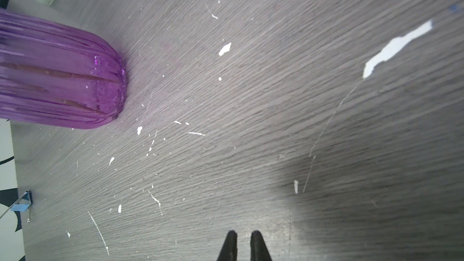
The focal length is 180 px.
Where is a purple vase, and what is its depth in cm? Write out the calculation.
Pixel: (63, 78)
Edge pixels: (52, 125), (66, 26)
Apparent size = √((66 - 52)² + (125 - 26)²) = 100 px
Real size ≈ 10.0 cm
Depth = focal length · real size / apparent size = 180 · 10.0 / 100 = 18.0 cm
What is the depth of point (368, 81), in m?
0.100
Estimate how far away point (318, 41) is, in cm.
11.3
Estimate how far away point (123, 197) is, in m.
0.228
